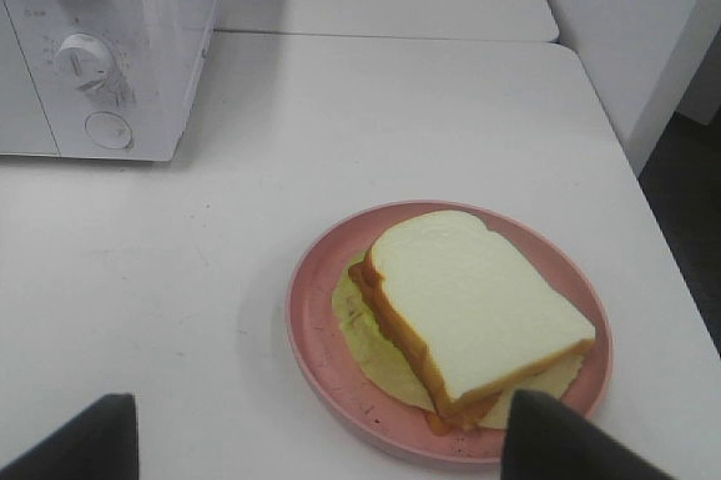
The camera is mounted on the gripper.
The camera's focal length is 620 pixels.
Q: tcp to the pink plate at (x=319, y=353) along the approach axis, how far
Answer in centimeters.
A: Approx. 25.8cm.
